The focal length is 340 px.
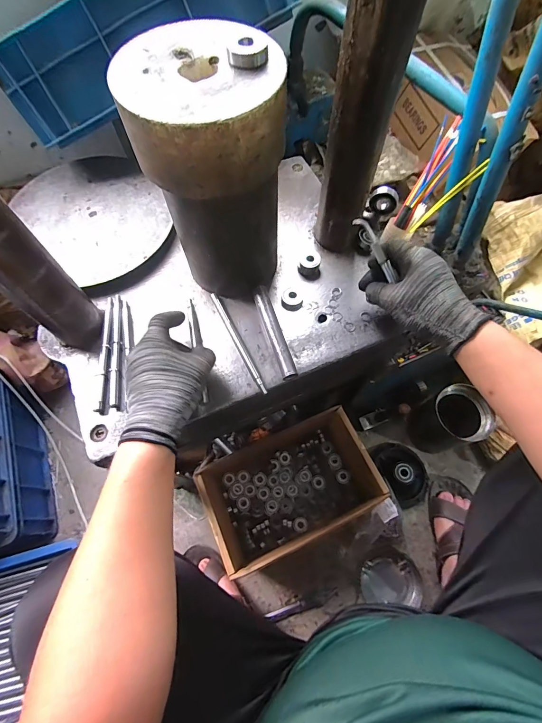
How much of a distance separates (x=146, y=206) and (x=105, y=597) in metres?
0.512

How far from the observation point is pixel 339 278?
1.666ft

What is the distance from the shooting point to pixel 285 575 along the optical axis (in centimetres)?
74.3

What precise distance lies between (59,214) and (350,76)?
1.522 ft

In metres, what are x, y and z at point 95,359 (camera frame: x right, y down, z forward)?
(-0.235, -0.003, 0.462)

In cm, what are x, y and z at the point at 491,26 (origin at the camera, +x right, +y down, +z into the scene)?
(23.6, -35.8, 36.9)

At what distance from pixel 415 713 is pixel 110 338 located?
1.578 ft

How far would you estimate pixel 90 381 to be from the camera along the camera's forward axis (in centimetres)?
44.4

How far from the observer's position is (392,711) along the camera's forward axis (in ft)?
0.846

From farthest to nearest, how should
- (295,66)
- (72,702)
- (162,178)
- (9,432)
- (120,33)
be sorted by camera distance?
1. (9,432)
2. (295,66)
3. (120,33)
4. (162,178)
5. (72,702)

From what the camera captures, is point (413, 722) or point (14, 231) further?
point (14, 231)

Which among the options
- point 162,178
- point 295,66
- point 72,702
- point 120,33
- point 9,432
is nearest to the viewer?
point 72,702

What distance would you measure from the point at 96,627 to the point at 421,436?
0.779 metres

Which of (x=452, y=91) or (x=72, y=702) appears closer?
(x=72, y=702)

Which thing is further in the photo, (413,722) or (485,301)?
(485,301)

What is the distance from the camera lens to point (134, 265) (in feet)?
1.638

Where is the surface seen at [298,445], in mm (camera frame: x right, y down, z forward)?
(65, 197, 811)

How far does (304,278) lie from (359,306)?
0.294ft

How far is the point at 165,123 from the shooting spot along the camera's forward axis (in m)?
0.261

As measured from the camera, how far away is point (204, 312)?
492 millimetres

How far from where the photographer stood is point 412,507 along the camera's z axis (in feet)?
2.610

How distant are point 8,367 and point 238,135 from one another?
2.557 ft

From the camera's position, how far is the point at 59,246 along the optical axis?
51.6cm
